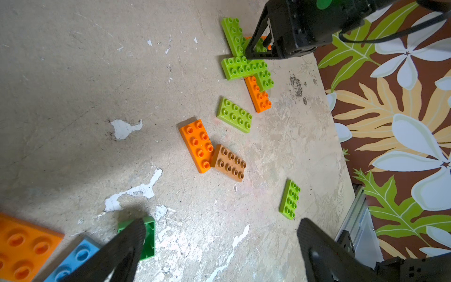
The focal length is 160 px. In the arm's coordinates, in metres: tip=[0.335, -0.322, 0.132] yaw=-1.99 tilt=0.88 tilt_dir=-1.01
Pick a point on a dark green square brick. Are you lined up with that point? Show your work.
Dark green square brick: pixel (150, 241)
Going straight down, the gripper lands at: (169, 203)
Gap right in the image ≈ -0.022 m
Gap up in the image ≈ -0.029 m
Image right, in the arm's axes = (cos(yaw), sin(yaw)) = (cos(-1.99), sin(-1.99)) = (-0.407, -0.913)
Image up, in the arm's axes = (-sin(yaw), cos(yaw)) = (0.913, -0.407)
Move = gap right × image right + gap up × image up = -0.022 × (-0.407, -0.913) + (-0.029) × (0.913, -0.407) = (-0.018, 0.032) m
Goal = tip + move = (0.335, -0.322) + (-0.018, 0.032) = (0.317, -0.290) m
Length of the move = √((-0.018)² + 0.032²) = 0.037 m
Lined up (within 0.02 m)? 0.037 ≥ 0.02, so no
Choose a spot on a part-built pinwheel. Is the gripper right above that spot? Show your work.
Part-built pinwheel: pixel (244, 66)
Going straight down, the gripper lands at: (169, 203)
Gap right in the image ≈ 0.104 m
Gap up in the image ≈ 0.202 m
Image right, in the arm's axes = (cos(yaw), sin(yaw)) = (cos(-1.99), sin(-1.99)) = (-0.407, -0.913)
Image up, in the arm's axes = (-sin(yaw), cos(yaw)) = (0.913, -0.407)
Move = gap right × image right + gap up × image up = 0.104 × (-0.407, -0.913) + 0.202 × (0.913, -0.407) = (0.142, -0.177) m
Goal = tip + move = (0.335, -0.322) + (0.142, -0.177) = (0.477, -0.499) m
Length of the move = √(0.142² + (-0.177)²) = 0.227 m
Lined up (within 0.02 m)? 0.227 ≥ 0.02, so no
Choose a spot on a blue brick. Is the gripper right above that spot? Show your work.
Blue brick: pixel (73, 256)
Going straight down, the gripper lands at: (169, 203)
Gap right in the image ≈ -0.080 m
Gap up in the image ≈ -0.031 m
Image right, in the arm's axes = (cos(yaw), sin(yaw)) = (cos(-1.99), sin(-1.99)) = (-0.407, -0.913)
Image up, in the arm's axes = (-sin(yaw), cos(yaw)) = (0.913, -0.407)
Move = gap right × image right + gap up × image up = -0.080 × (-0.407, -0.913) + (-0.031) × (0.913, -0.407) = (0.004, 0.086) m
Goal = tip + move = (0.335, -0.322) + (0.004, 0.086) = (0.339, -0.236) m
Length of the move = √(0.004² + 0.086²) = 0.086 m
Lined up (within 0.02 m)? 0.086 ≥ 0.02, so no
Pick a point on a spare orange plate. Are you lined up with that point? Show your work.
Spare orange plate: pixel (198, 146)
Going straight down, the gripper lands at: (169, 203)
Gap right in the image ≈ 0.030 m
Gap up in the image ≈ 0.066 m
Image right, in the arm's axes = (cos(yaw), sin(yaw)) = (cos(-1.99), sin(-1.99)) = (-0.407, -0.913)
Image up, in the arm's axes = (-sin(yaw), cos(yaw)) = (0.913, -0.407)
Move = gap right × image right + gap up × image up = 0.030 × (-0.407, -0.913) + 0.066 × (0.913, -0.407) = (0.048, -0.054) m
Goal = tip + move = (0.335, -0.322) + (0.048, -0.054) = (0.383, -0.376) m
Length of the move = √(0.048² + (-0.054)²) = 0.072 m
Lined up (within 0.02 m)? 0.072 ≥ 0.02, so no
